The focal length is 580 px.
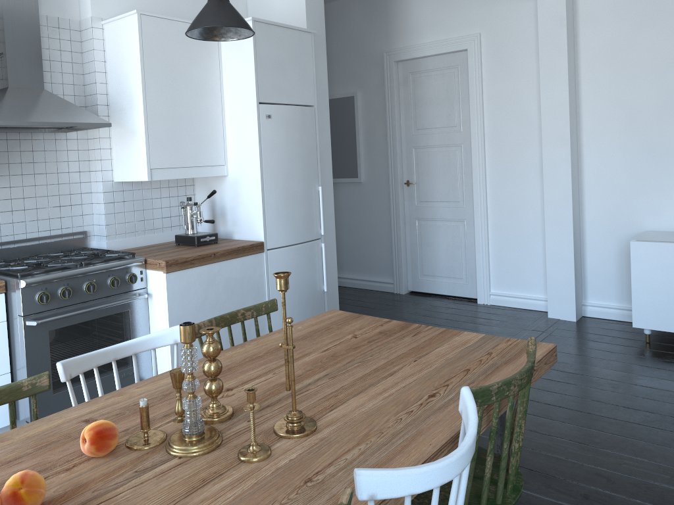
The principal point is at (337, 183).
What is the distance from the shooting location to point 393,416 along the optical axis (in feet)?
5.08

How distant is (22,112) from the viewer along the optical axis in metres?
3.07

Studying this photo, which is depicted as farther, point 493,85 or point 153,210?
point 493,85

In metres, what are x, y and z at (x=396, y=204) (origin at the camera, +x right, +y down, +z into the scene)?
(0.60, 0.22, 5.86)

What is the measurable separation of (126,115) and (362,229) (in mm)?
3124

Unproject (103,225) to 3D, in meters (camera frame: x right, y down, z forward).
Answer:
(-1.52, 0.27, 3.76)

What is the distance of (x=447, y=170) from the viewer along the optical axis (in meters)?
5.57

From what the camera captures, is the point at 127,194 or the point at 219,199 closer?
the point at 127,194

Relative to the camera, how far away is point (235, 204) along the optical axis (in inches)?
159

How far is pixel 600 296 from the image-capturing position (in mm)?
4733

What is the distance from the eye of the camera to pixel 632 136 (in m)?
4.51

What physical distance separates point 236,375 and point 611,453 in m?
1.86

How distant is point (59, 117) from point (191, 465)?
2.41 m

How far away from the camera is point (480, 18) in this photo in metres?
5.21

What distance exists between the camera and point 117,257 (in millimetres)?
3322

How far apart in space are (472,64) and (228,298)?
3.08 m

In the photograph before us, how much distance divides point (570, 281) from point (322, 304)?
202cm

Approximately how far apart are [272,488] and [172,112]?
2865 millimetres

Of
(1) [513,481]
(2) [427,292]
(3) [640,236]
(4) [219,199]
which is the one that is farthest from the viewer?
(3) [640,236]

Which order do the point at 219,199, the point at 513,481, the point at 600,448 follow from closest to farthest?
1. the point at 513,481
2. the point at 600,448
3. the point at 219,199

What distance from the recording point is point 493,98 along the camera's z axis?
5.19 metres

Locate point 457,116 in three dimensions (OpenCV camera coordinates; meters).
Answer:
(1.14, -0.64, 5.48)

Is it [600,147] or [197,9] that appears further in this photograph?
[600,147]
